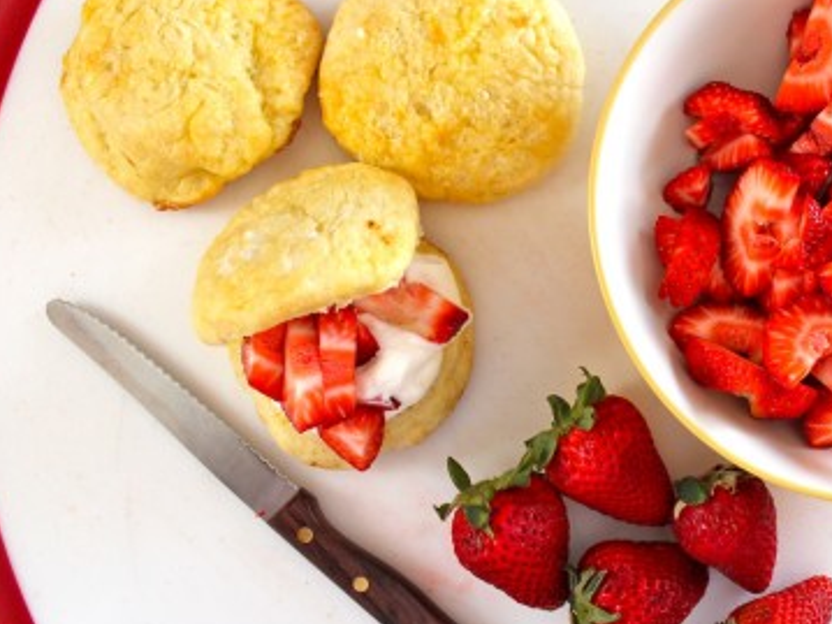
If you measured the whole strawberry @ column 603, row 458 with a tape, what would you get along its longest side? (Unit: cm)
Answer: 5.6
How wide does the whole strawberry @ column 603, row 458 measure? (Unit: cm)
Answer: 3.7
For my lab report, what is the width of the scone @ column 337, row 314? (Unit: cm)
Answer: 9.7
Tell me the distance between the camera and the whole strawberry @ column 603, row 458. (Unit: cm)
Answer: 71.0
Compute the depth of the scone @ column 337, row 314 in camera coordinates. (Unit: cm)
Answer: 70.5
Need depth of the knife @ column 288, row 509 from the camera. (Unit: cm)
Answer: 74.0
